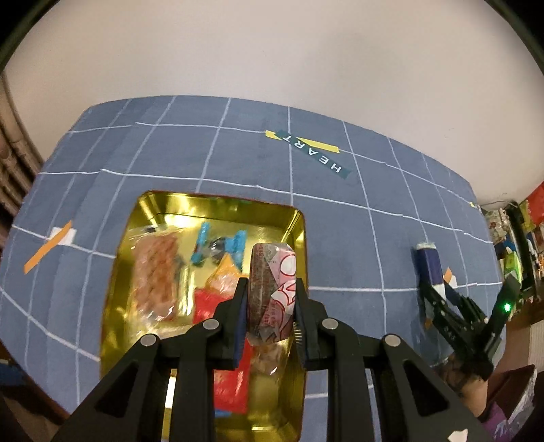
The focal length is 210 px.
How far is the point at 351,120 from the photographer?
0.403 m

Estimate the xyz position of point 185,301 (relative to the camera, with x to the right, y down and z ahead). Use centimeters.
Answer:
(-8.4, 6.9, 18.6)

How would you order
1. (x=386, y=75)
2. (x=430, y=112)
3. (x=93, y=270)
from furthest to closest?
(x=430, y=112) → (x=386, y=75) → (x=93, y=270)

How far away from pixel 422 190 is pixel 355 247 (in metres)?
0.259

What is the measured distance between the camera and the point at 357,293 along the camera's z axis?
0.755ft

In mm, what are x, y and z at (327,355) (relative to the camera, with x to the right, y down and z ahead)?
(20, 43, 62)

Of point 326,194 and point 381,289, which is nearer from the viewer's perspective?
point 381,289

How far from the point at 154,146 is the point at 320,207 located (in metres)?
0.278

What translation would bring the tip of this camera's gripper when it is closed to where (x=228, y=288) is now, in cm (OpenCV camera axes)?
(-3.7, 1.4, 4.4)

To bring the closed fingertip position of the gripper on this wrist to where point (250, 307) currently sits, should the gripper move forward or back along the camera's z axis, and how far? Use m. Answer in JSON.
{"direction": "back", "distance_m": 0.034}

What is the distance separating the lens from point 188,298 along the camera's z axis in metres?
0.191

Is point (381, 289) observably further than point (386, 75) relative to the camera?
No

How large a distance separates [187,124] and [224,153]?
10.9 cm

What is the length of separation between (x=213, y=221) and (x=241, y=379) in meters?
0.170

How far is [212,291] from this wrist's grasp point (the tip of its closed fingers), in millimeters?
67

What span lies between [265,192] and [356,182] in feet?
0.516

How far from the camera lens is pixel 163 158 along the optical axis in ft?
0.895

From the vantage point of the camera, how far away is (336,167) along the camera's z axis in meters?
0.325

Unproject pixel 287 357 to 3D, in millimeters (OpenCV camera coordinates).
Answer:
(16, 122, 177)

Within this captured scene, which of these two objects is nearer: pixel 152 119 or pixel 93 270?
pixel 93 270

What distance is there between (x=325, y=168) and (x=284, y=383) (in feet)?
0.995

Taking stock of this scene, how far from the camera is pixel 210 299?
16.3cm

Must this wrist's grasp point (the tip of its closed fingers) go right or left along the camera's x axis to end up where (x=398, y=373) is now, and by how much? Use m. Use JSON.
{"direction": "right", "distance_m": 0.039}

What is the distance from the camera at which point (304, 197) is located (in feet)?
0.926

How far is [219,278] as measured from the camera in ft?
0.578

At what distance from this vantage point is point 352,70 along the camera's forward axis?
0.971 feet

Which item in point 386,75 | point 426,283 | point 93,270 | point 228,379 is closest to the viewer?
point 228,379
